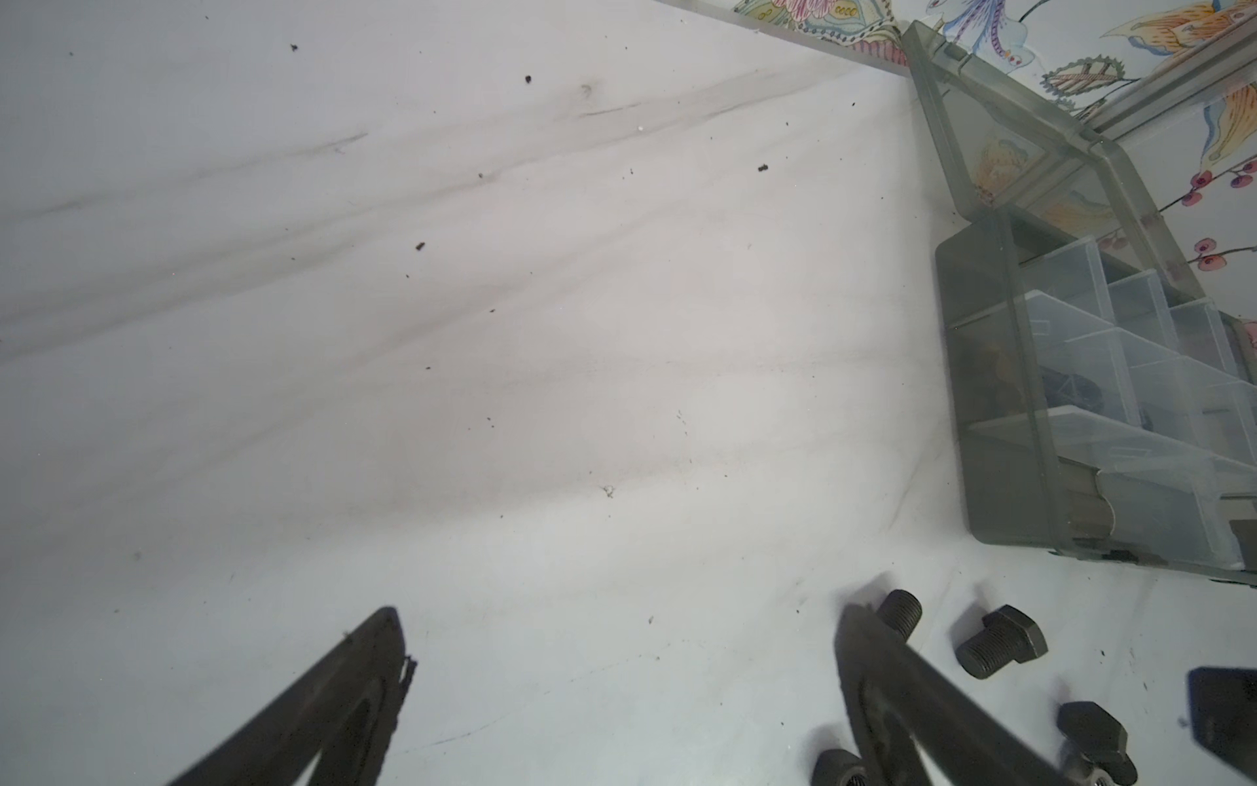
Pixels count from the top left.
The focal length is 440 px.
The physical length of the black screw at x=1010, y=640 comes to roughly 4.3 cm.
